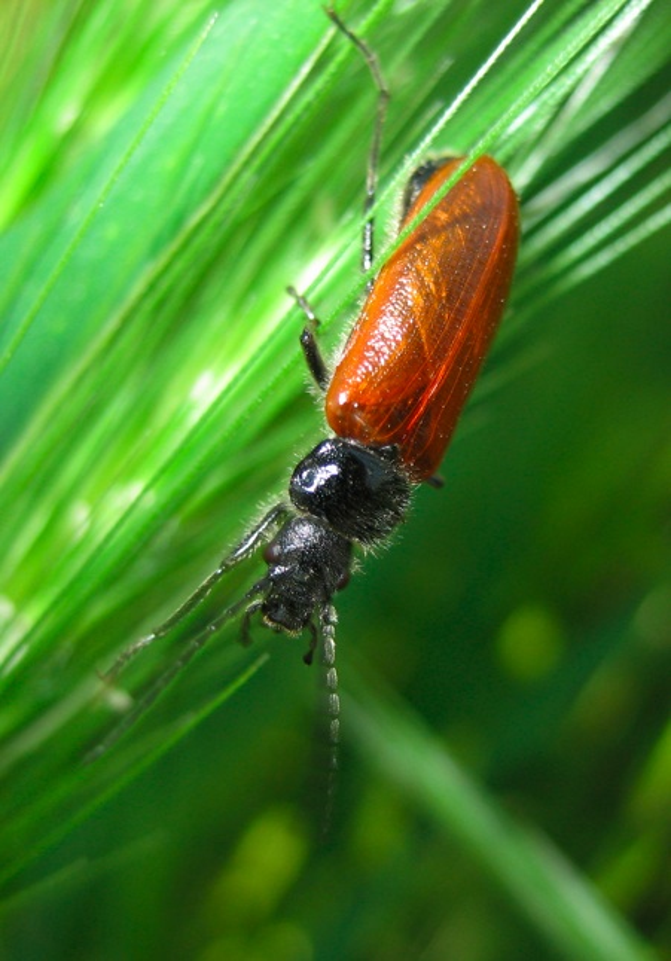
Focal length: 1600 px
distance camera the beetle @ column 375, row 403 4.4cm
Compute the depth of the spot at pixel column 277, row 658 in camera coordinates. 4.5cm
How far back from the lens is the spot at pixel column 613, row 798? 4.9cm
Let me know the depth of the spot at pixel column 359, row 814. 4.8cm
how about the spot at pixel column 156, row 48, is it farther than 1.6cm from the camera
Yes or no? yes
